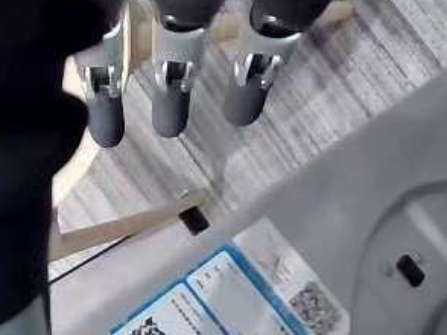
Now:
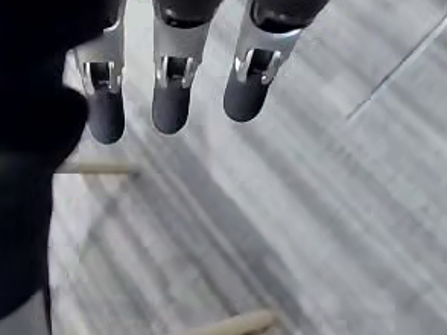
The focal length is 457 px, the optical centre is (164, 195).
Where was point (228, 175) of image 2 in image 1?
out of view
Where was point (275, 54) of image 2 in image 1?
on the gripper
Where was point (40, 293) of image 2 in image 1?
on the gripper
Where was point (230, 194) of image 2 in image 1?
out of view
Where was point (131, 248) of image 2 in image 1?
out of view
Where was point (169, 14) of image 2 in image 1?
on the gripper
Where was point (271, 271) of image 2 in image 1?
out of view
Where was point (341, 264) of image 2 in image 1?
out of view
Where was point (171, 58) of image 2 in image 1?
on the gripper
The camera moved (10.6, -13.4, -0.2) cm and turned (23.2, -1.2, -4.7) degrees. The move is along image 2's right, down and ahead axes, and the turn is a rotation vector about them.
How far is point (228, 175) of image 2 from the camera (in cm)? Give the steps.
Same point in image 1: out of view, so can't triangulate
Estimated depth: about 68.3 cm
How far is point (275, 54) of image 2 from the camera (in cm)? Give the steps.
Same point in image 1: it moves with the camera, so can't triangulate
Estimated depth: about 13.9 cm
